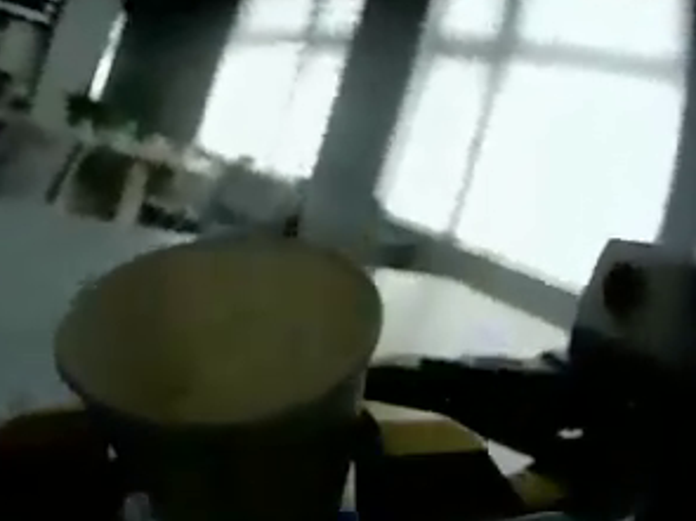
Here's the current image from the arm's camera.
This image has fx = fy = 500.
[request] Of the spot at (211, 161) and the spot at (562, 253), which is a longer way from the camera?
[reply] Farther: the spot at (211, 161)
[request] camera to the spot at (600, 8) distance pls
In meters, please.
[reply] 2.24 metres from the camera.
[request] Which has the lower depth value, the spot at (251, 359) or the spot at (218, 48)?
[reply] That's the spot at (251, 359).
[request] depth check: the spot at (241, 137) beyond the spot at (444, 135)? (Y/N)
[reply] Y.
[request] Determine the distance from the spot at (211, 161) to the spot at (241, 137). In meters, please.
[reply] Close to 0.49 metres.
